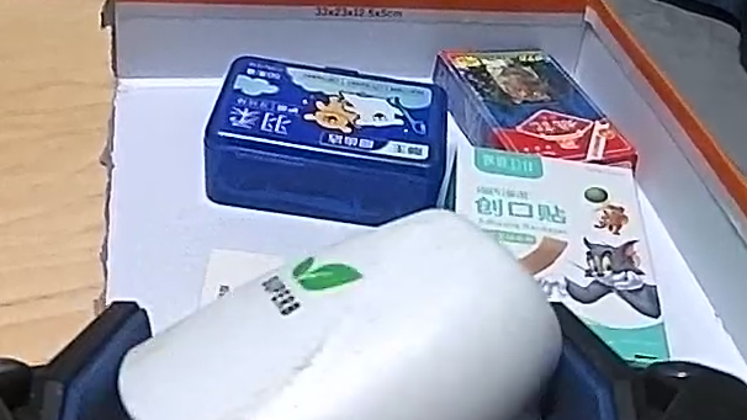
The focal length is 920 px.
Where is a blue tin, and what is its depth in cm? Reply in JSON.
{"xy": [326, 136], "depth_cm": 33.5}
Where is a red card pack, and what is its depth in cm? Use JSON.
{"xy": [529, 105], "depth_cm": 39.1}
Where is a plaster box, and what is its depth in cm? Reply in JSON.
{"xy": [572, 246], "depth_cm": 29.9}
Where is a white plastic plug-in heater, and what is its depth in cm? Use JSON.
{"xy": [381, 345], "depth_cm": 10.8}
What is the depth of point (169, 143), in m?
0.38
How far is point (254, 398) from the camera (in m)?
0.10
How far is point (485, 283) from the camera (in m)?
0.12
